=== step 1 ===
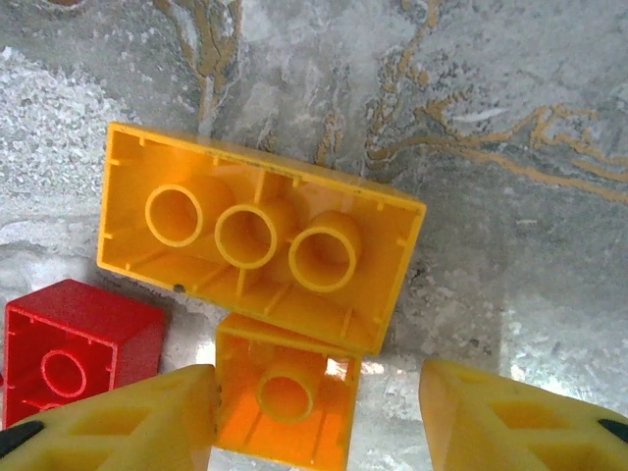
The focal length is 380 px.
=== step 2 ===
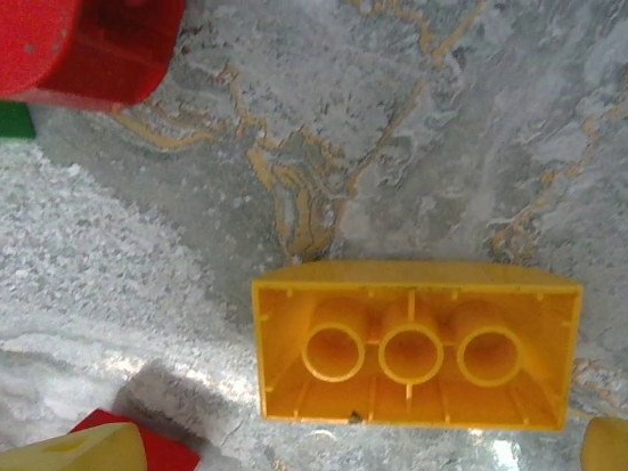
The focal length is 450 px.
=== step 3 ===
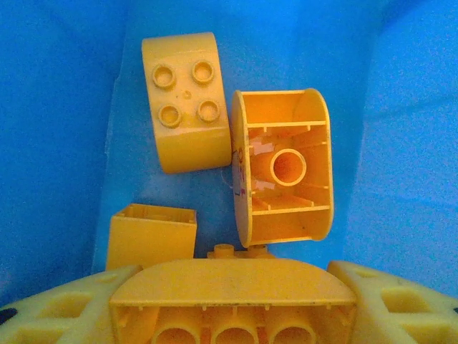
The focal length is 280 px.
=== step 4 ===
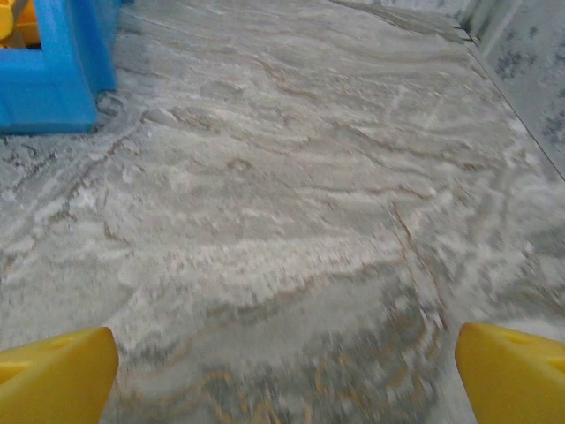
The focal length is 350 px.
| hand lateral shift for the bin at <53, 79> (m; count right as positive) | -0.11 |
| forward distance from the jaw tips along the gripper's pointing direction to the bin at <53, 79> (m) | 0.10 |
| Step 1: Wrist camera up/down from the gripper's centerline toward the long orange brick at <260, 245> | up |
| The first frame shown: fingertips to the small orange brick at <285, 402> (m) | 0.01 |
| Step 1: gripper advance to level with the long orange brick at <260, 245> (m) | 0.01 |
